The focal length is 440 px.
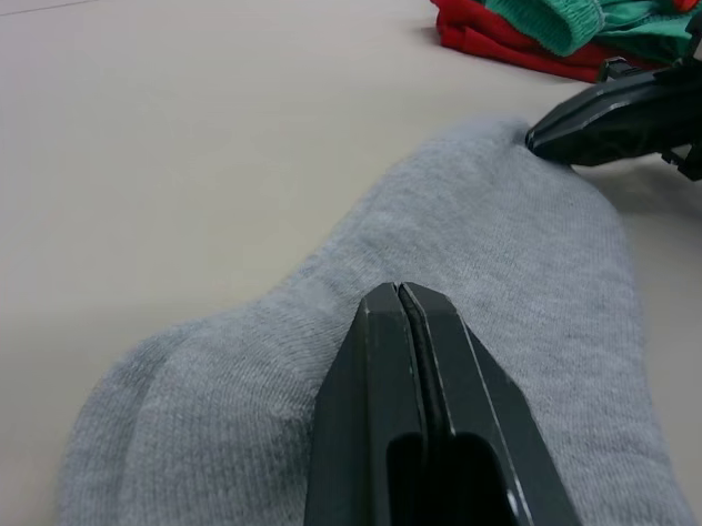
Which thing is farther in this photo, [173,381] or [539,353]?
[539,353]

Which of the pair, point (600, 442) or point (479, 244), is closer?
point (600, 442)

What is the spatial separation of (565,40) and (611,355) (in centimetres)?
27.6

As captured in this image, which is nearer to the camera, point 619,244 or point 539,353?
point 539,353

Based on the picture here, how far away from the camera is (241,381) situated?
0.248 ft

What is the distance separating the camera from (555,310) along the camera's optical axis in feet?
0.38

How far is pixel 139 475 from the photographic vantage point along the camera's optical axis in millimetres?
66

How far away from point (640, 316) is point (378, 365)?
9.3cm

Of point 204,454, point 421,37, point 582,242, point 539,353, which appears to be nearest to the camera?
point 204,454

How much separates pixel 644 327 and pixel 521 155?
0.09m

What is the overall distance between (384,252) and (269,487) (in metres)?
0.06

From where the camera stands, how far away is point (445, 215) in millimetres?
131

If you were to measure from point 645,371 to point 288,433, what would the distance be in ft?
0.29

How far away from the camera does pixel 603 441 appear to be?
0.274ft

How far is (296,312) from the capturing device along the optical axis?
95mm

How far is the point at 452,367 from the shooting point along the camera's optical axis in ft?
0.21

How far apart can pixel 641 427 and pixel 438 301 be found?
5.2 cm

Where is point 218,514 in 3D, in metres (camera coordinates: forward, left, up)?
(0.064, 0.020, -0.037)

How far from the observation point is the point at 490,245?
0.13m

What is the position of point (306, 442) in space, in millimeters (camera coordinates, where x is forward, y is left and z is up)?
(72, 7, -29)

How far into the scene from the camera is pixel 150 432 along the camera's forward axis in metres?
0.07

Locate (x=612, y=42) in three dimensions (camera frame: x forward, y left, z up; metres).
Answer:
(0.303, -0.183, 0.154)

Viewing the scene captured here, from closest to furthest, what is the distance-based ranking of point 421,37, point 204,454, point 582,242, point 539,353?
point 204,454 → point 539,353 → point 582,242 → point 421,37
